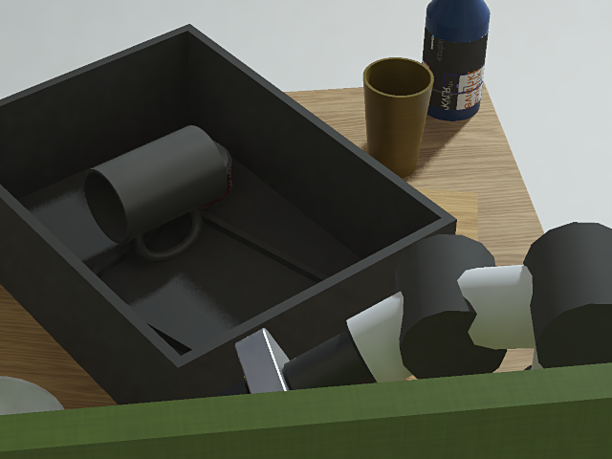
Checking: how far is the cup seen at 396,111 from my camera right now? (in metres) approx. 1.54 m
Of the two, pixel 511,313 and pixel 251,285, which is closest to the camera? pixel 511,313
Would pixel 567,441 be farther from the viewpoint than pixel 446,5? no
Now find how far the cup seen at 396,111 is from pixel 48,164. (in metres) approx. 0.35 m
Estimate depth: pixel 156,45. (in metres) approx. 1.58 m
Please report the distance between the lens and pixel 48,164. (in metres) approx. 1.57 m
How far into the scene is pixel 96,194, counting from the camera? (in metres) approx. 1.48 m
